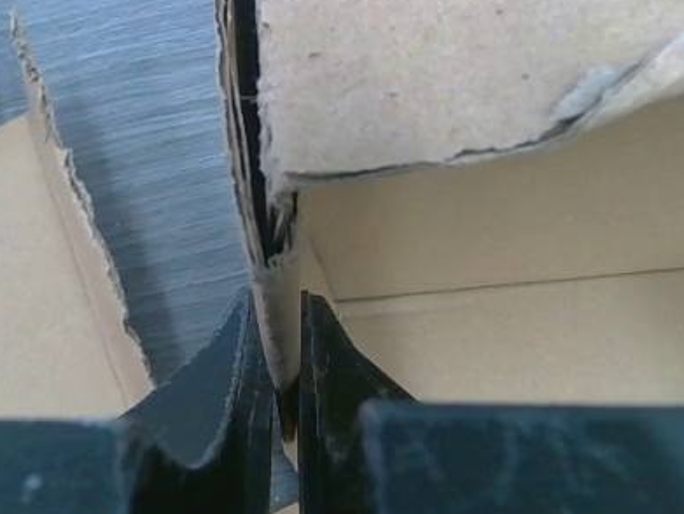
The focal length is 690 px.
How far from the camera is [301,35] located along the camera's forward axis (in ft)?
0.269

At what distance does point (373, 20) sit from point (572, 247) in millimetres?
143

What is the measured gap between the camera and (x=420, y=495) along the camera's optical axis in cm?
3.3

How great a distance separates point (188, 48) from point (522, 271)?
0.165 metres

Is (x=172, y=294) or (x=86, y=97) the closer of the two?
(x=172, y=294)

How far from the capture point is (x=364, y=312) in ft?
0.792

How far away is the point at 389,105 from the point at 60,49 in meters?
0.252

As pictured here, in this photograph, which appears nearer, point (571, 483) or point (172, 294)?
point (571, 483)

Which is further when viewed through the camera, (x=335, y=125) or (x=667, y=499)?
(x=335, y=125)

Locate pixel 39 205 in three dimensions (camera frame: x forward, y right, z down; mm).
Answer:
(262, -119, -20)

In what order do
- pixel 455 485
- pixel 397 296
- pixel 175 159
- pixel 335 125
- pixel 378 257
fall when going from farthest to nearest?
pixel 175 159 > pixel 397 296 > pixel 378 257 > pixel 335 125 > pixel 455 485

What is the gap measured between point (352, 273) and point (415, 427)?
18.0 centimetres

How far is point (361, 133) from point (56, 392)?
0.200 meters

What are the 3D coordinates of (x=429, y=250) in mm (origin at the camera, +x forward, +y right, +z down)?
(200, 25, -2)

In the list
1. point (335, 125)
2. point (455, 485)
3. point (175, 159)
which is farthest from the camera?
point (175, 159)

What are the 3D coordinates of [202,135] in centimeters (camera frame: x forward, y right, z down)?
(27.2, -5.6, -4.9)

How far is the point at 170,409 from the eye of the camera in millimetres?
85

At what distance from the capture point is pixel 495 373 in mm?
238

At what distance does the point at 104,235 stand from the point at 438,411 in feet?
0.800

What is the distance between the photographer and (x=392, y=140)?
0.079 metres

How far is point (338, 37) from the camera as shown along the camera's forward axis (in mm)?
82

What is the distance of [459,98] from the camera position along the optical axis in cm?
8.0

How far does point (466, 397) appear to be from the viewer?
23.5 centimetres
